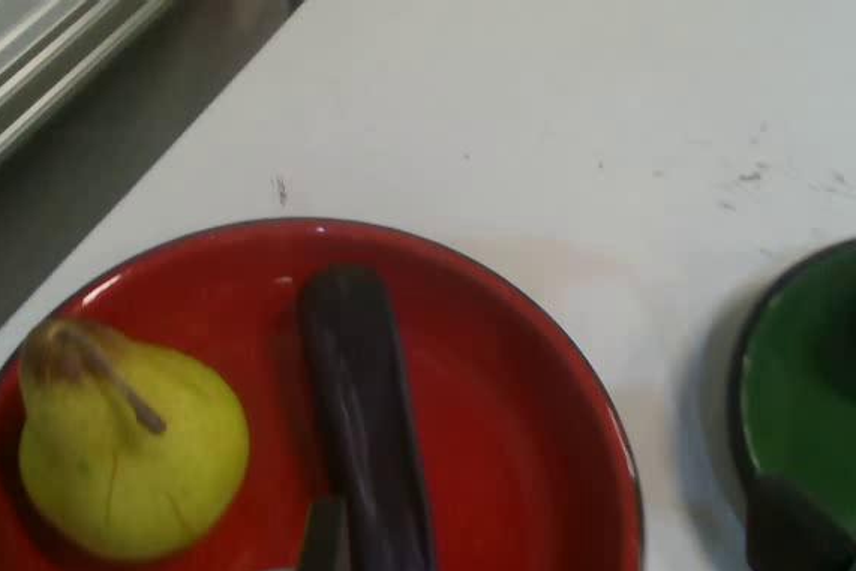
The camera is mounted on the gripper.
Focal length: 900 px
If the photo were rotated 180 degrees, which side of the pear would the eggplant be on, left or right?
A) right B) left
B

Suppose a detector swapped the horizontal pixel positions of the pear and the eggplant, with x growing rightward. Would the x-value it gives the eggplant be too small or too large?
A) too large B) too small
B

